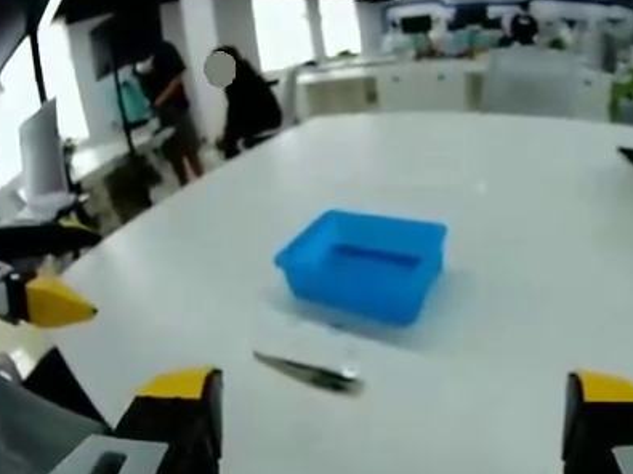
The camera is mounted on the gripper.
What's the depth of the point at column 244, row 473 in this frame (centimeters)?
22.9 centimeters
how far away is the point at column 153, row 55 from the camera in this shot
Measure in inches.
57.8 inches
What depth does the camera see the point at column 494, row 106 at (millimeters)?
1358 millimeters
